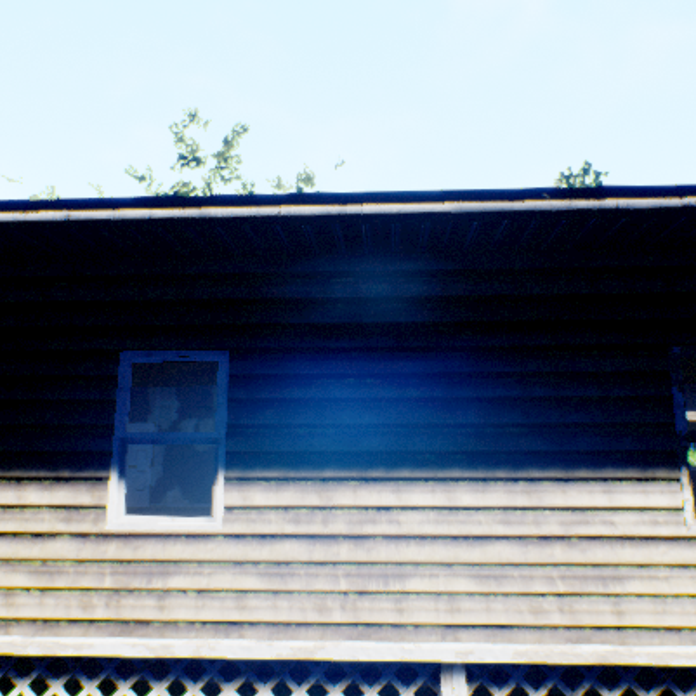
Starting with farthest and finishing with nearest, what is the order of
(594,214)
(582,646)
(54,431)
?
(54,431) → (582,646) → (594,214)

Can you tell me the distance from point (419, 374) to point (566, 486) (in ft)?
5.24

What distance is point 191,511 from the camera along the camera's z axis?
46.4 feet

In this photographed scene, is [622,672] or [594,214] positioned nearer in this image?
[594,214]

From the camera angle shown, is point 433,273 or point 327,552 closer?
point 327,552

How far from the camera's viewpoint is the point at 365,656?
458cm

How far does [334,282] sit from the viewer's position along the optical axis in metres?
5.23

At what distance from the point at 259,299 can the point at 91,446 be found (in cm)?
203

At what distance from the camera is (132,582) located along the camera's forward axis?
4931 mm

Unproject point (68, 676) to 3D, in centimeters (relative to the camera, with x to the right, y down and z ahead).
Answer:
(-241, 283, 492)

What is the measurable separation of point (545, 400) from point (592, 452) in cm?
59

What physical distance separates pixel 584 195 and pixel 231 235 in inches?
112

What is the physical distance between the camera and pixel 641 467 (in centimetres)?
475

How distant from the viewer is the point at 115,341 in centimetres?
530

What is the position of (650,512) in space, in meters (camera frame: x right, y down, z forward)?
(2.58, 1.40, 4.68)

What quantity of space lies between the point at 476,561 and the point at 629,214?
305cm

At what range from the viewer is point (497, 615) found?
4.65m

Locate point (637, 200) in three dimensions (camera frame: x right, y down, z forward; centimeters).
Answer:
(207, -106, 388)

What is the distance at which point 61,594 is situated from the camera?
4.96 meters

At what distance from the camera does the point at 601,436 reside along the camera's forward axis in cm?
482

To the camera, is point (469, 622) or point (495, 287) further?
point (495, 287)

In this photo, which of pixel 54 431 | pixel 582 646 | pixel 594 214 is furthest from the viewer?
pixel 54 431

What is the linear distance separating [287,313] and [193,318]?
89 centimetres
